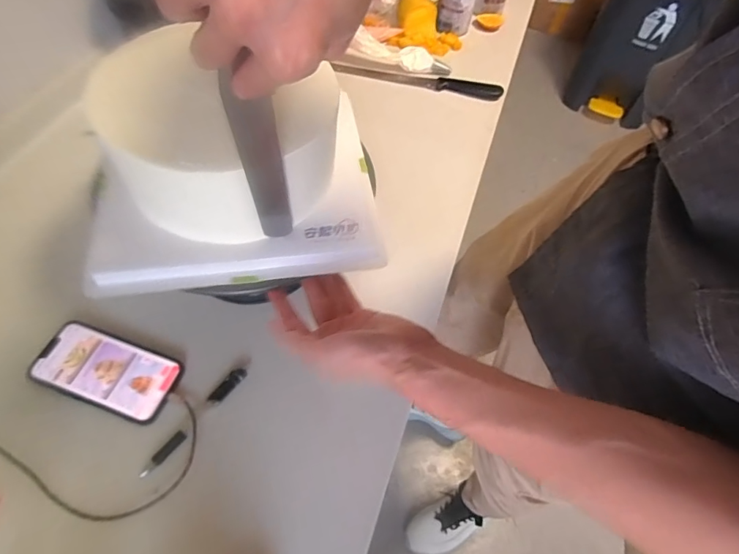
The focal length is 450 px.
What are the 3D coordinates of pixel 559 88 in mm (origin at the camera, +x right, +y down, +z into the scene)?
(944, -940, 2227)

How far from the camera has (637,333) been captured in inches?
12.60

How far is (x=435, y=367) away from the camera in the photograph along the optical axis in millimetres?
332

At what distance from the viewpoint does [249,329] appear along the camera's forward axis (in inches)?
21.15

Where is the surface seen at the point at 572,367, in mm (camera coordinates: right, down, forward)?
(171, 77, 378)

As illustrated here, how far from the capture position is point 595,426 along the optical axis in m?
0.279

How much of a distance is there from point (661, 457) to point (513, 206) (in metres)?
1.565

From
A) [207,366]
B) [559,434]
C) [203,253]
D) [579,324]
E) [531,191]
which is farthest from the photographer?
[531,191]

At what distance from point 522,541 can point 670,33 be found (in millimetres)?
1886

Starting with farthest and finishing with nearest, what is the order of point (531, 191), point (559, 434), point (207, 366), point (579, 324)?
point (531, 191), point (207, 366), point (579, 324), point (559, 434)

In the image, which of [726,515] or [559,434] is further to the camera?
[559,434]

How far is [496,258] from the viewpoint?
558 millimetres

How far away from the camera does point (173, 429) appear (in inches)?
18.35

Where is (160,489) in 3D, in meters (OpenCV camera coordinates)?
(-0.202, 0.206, 0.433)

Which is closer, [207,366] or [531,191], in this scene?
[207,366]

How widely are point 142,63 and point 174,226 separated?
0.508ft

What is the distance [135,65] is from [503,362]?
0.470 m

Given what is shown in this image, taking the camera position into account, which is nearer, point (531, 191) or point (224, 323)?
point (224, 323)

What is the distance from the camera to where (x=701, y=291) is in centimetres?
22.3

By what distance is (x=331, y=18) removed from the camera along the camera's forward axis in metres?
0.193

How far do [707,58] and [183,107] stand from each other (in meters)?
0.368

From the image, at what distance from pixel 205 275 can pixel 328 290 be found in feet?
0.378

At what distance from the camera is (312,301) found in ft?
1.393
